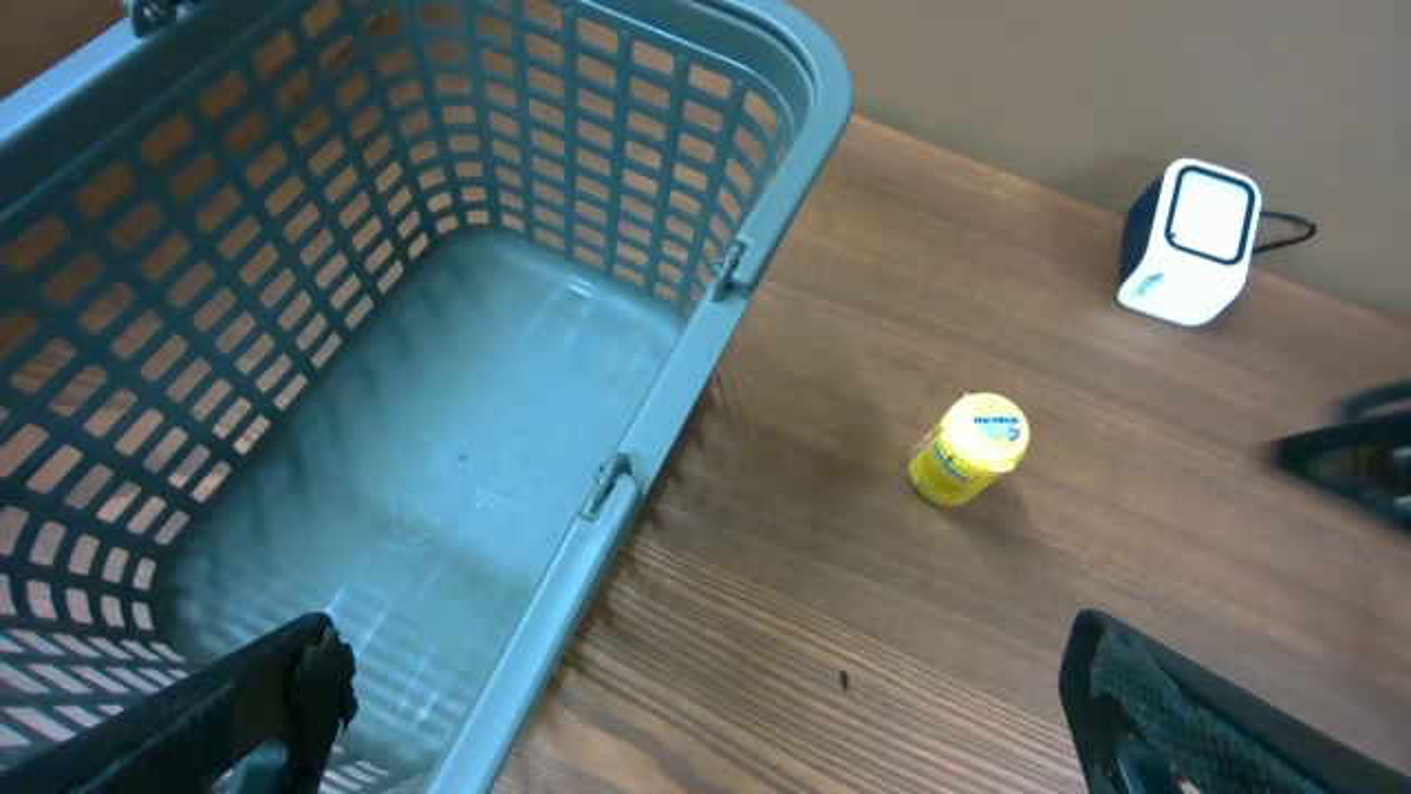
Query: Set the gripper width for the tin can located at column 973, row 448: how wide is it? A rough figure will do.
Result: It measures about 5 cm.
